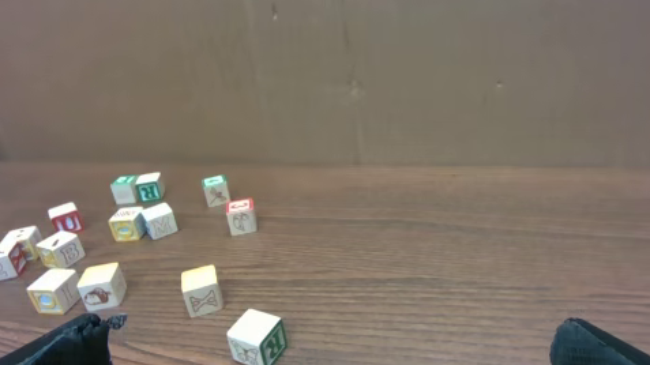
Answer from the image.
What is the distance between the camera and pixel (553, 318)? 335 millimetres
depth from camera for pixel (522, 21) 507 millimetres
Which of these two is further from the camera: pixel (47, 33), pixel (263, 209)? Pixel (47, 33)
